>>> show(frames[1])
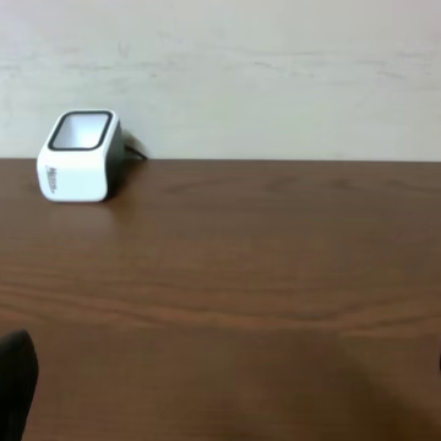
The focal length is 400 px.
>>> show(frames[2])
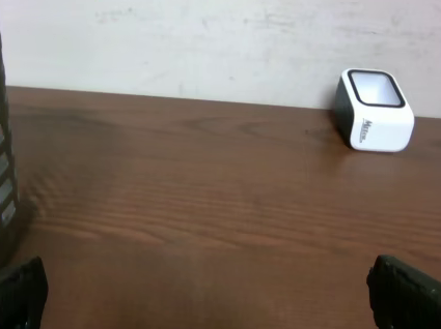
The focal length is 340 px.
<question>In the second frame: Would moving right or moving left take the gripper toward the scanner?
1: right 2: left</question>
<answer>1: right</answer>
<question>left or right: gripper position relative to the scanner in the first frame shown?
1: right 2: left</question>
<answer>1: right</answer>
